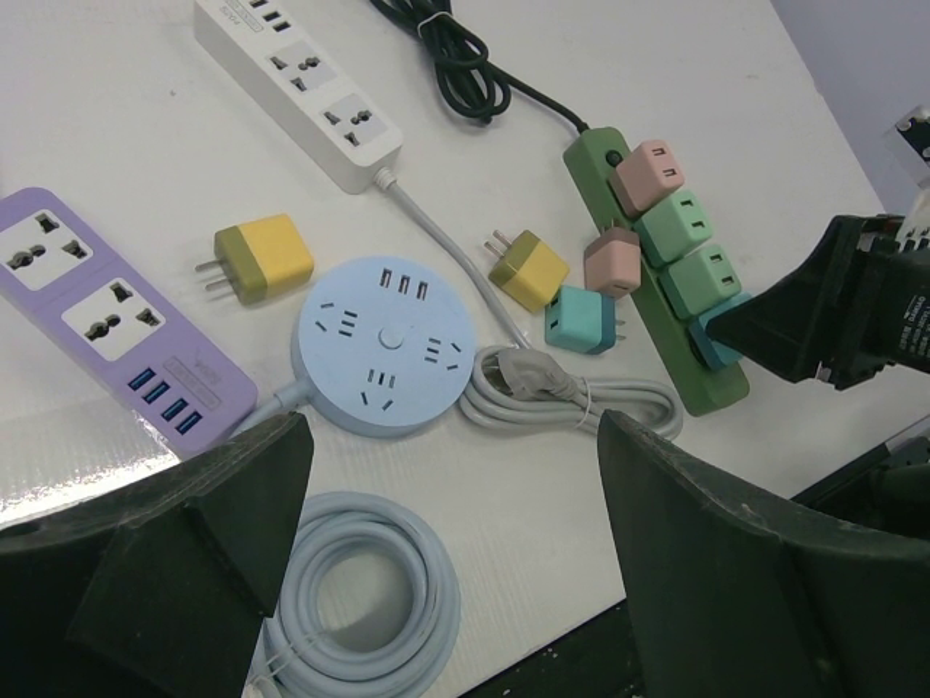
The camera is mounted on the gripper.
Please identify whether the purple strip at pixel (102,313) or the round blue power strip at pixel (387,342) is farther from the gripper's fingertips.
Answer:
the purple strip
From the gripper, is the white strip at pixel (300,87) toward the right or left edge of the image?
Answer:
left
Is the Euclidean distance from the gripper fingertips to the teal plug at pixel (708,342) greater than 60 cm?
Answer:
no
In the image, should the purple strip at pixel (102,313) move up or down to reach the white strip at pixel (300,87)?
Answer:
up
